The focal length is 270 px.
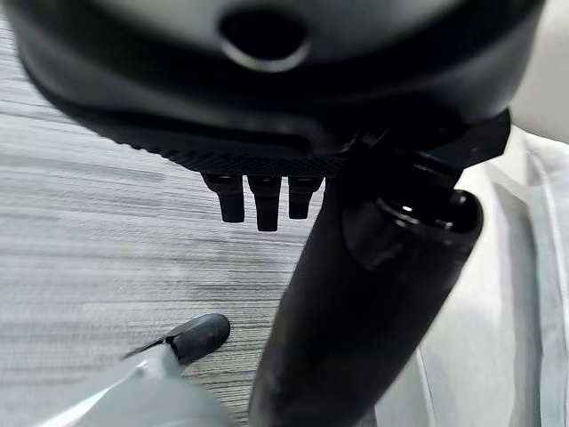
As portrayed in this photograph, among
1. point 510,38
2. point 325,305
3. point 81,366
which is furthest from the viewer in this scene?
point 81,366

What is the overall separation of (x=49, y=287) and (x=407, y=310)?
2.080 ft

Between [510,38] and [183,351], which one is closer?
[510,38]

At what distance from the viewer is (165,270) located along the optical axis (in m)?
0.540

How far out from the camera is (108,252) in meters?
0.526

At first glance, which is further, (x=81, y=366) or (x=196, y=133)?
(x=81, y=366)

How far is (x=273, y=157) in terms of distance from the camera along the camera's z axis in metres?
0.069

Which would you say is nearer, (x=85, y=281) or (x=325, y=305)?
(x=325, y=305)

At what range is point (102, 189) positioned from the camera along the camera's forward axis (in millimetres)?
565

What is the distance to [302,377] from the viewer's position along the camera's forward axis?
0.082 meters

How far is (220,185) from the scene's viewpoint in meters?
0.121

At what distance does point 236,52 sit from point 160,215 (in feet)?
1.967

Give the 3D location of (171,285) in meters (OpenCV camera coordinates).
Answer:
(-0.249, 0.121, 0.534)

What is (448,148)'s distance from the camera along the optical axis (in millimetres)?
62

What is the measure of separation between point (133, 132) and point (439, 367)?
362 mm

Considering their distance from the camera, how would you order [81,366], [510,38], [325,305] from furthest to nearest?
1. [81,366]
2. [325,305]
3. [510,38]

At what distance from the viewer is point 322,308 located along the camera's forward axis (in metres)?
0.073

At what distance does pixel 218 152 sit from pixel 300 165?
0.071 feet

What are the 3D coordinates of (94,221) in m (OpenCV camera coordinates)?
(-0.405, -0.006, 0.540)

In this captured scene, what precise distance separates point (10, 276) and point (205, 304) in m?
0.338

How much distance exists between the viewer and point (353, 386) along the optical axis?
0.255 feet

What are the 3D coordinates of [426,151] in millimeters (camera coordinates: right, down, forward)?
(30, -17, 62)

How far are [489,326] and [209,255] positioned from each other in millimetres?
487
